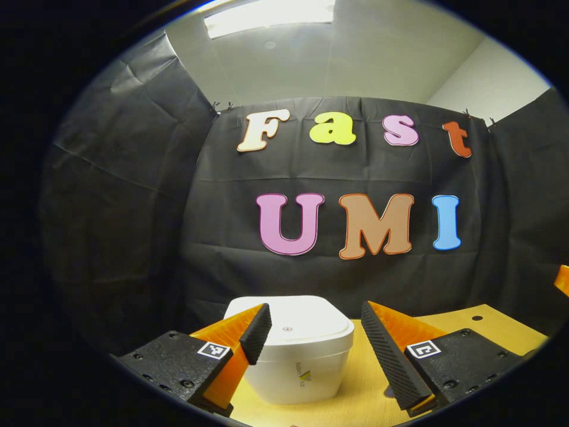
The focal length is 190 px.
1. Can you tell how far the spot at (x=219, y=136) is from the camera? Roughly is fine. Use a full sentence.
The spot at (x=219, y=136) appears at a camera distance of 0.96 metres.
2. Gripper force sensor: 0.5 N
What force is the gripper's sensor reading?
The gripper's force sensor reads 0.5 N.
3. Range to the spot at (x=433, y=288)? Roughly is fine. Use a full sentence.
The camera is separated from the spot at (x=433, y=288) by 0.56 metres.
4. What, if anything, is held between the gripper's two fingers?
The gripper doesn't appear to be holding anything, as its fingers are open.
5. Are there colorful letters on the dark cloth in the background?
Yes, there are colorful letters on the dark cloth.
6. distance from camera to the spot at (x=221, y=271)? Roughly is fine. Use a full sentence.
Relative to the camera, the spot at (x=221, y=271) sits at a depth of 0.82 metres.
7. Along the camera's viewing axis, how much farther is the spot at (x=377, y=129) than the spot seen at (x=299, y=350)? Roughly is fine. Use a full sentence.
The extra depth of the spot at (x=377, y=129) over the spot seen at (x=299, y=350) is 0.54 metres.
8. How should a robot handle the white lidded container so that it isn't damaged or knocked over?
Grip it gently by opposite sides and keep it upright so the lid stays on.
